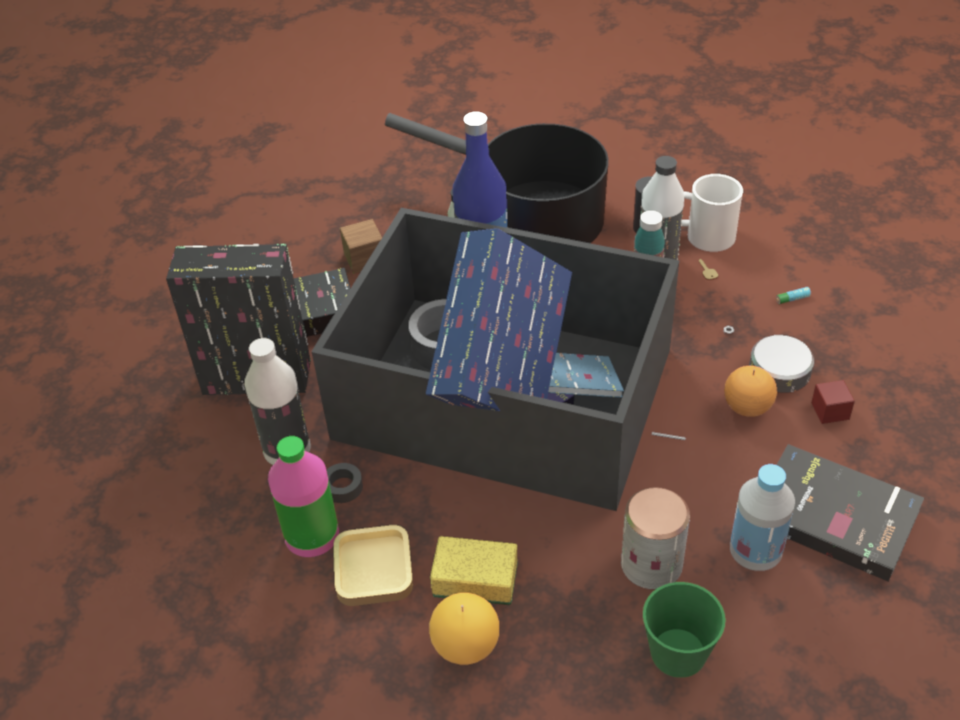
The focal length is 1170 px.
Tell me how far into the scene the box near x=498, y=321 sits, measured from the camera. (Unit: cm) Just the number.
142
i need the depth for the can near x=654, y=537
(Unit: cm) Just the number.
132
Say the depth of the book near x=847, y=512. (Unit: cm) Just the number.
144
